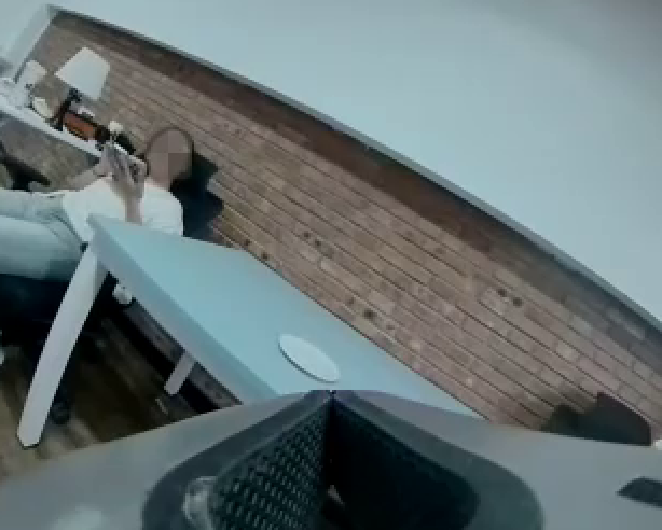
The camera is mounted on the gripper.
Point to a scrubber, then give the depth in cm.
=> Not in this picture
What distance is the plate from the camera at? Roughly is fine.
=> Approximately 71 cm
